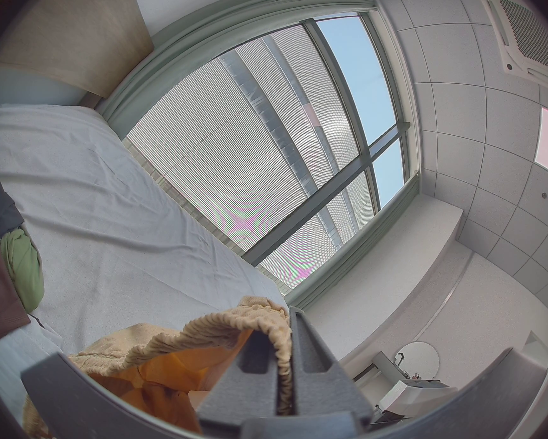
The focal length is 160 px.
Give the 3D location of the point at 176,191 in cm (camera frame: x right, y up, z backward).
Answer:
(-66.3, 19.1, -102.0)

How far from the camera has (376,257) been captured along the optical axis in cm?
189.8

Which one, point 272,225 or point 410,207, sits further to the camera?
point 410,207

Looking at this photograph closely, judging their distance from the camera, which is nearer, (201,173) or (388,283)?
(201,173)

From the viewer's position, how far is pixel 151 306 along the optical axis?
0.32m

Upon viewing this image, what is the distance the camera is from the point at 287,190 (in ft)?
4.65

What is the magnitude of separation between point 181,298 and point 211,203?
841 millimetres

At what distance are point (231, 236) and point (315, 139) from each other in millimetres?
1105

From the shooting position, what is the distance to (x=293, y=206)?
152.2cm

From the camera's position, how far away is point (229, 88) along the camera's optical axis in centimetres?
90.4

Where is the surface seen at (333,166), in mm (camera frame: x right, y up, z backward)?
(591, 532, -1531)

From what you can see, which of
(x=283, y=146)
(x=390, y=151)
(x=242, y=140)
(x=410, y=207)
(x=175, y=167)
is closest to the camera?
(x=175, y=167)

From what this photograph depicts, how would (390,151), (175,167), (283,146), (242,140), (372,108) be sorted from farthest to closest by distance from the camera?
(390,151) → (372,108) → (283,146) → (242,140) → (175,167)

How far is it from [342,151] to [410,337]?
2.59 metres

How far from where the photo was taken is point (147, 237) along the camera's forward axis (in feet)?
1.58

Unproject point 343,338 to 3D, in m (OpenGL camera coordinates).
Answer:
(0.763, -1.306, -1.458)

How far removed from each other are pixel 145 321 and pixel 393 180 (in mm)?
2696

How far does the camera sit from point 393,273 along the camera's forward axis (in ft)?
5.43

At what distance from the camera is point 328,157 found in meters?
1.46

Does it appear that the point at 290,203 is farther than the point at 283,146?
Yes

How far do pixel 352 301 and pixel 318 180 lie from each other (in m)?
1.45

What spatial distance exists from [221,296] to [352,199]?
1.63 m

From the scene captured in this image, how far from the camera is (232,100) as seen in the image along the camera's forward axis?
0.94 metres
